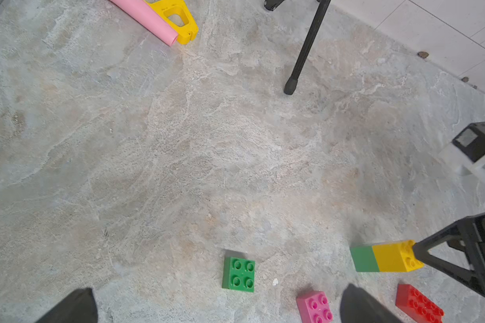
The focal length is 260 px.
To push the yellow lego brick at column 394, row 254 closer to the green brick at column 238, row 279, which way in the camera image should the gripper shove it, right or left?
left
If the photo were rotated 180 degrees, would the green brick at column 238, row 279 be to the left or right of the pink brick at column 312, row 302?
right
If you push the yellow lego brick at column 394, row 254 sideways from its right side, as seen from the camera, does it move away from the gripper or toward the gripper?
toward the gripper
